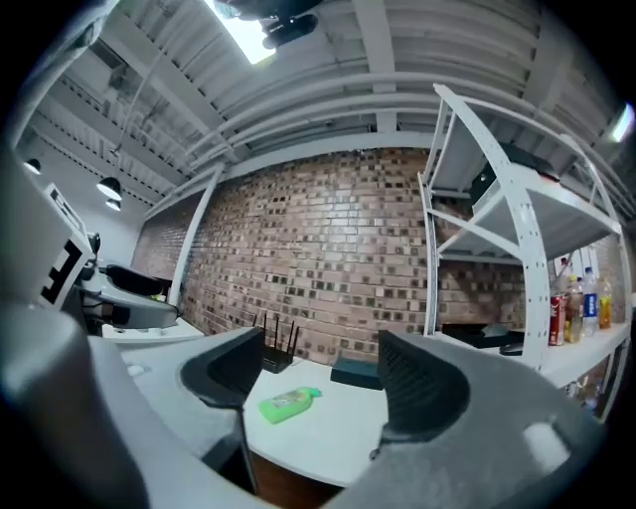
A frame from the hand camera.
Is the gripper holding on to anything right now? No, its jaws are open and empty.
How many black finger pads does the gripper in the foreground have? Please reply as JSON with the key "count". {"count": 2}
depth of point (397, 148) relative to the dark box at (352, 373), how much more around 44.8 centimetres
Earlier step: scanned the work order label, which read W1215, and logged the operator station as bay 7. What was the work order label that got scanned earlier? Work order W1215
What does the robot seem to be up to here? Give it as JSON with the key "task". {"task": "reaching toward the green bottle lying on the white table, probably to pick it up"}
